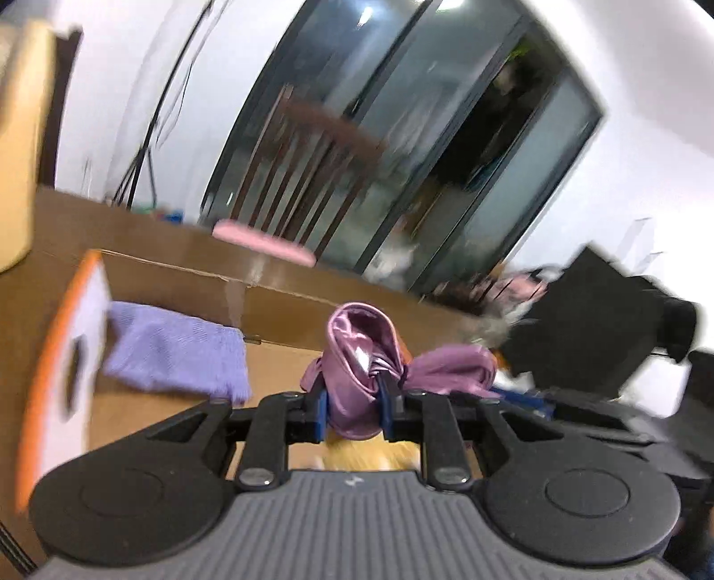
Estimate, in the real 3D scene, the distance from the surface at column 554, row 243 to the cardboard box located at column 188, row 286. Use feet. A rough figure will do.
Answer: 9
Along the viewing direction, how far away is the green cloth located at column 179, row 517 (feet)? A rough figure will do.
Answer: not in this picture
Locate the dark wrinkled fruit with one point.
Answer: not found
